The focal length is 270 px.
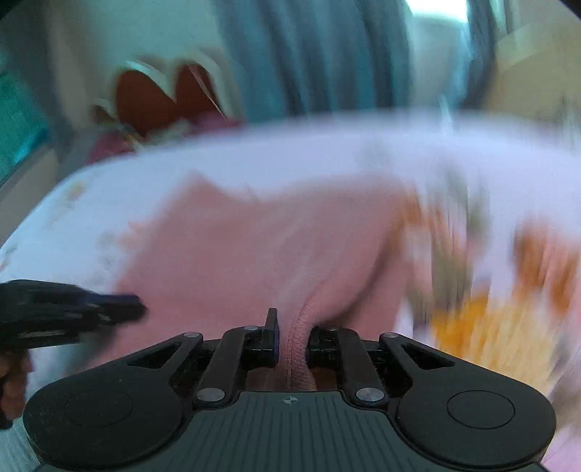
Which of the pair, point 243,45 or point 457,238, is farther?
point 243,45

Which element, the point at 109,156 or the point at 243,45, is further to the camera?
the point at 109,156

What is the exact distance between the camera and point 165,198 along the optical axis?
0.37 m

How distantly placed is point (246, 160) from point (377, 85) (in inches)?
35.41

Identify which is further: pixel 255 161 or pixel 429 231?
pixel 255 161

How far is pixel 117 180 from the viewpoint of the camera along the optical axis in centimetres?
48.9

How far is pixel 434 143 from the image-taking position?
30.2 cm

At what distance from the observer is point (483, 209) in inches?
8.65

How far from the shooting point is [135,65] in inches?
46.66

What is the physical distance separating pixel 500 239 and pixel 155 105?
1.84 metres

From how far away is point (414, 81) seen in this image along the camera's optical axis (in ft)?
2.92

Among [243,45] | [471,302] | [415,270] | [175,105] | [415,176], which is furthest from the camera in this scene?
[175,105]

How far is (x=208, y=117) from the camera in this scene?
1.36m

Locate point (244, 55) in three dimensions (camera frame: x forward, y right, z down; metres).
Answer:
(1.009, -0.218, -0.928)

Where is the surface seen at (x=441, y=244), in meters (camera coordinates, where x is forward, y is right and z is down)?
(0.211, 0.133, -0.007)

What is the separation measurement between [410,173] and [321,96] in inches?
40.66

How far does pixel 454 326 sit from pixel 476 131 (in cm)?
31.8

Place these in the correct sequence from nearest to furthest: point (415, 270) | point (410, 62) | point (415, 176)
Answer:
point (415, 270)
point (415, 176)
point (410, 62)

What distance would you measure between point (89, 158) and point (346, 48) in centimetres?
158.5

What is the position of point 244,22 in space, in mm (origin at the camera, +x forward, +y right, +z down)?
(873, -207, -1033)

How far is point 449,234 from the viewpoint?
8.47 inches

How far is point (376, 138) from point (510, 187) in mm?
191

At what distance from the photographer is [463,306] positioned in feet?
0.56
